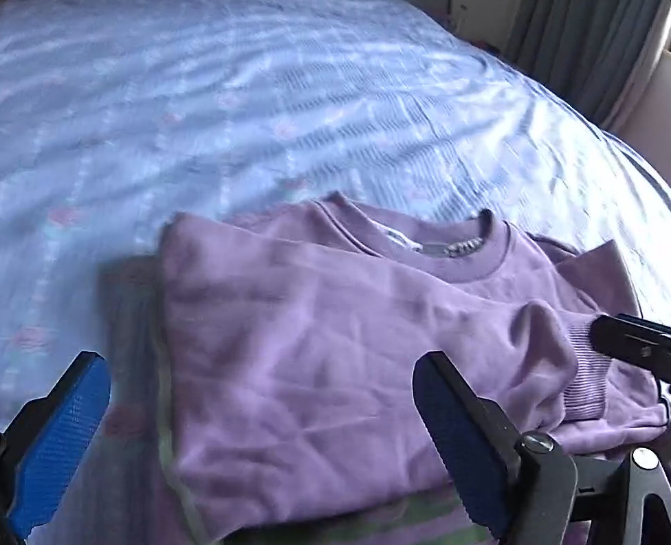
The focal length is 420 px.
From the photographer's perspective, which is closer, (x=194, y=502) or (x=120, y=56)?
(x=194, y=502)

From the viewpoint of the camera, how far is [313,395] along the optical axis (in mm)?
174

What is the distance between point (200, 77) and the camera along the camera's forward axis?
1.343ft

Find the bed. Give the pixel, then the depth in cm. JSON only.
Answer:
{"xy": [198, 105], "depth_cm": 34.9}

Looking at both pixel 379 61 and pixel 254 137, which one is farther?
pixel 379 61

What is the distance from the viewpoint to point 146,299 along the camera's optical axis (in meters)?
0.20

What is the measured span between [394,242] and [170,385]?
0.17 metres

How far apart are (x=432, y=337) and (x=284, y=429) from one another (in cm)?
9.1

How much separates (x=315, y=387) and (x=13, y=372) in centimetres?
13.9

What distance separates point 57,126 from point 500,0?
2570mm

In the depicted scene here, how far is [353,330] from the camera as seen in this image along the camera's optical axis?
7.83 inches

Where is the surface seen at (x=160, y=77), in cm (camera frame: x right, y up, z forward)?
(-18.2, 21.0, 39.0)

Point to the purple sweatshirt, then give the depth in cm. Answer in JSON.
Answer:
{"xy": [370, 359], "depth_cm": 19.3}

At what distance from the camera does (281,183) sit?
300 millimetres

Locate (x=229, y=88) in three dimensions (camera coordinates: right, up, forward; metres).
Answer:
(-0.104, 0.188, 0.392)

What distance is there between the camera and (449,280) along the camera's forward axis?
274 millimetres

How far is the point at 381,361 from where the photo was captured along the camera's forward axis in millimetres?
194

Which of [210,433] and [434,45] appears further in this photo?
[434,45]

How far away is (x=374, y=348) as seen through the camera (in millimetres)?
197
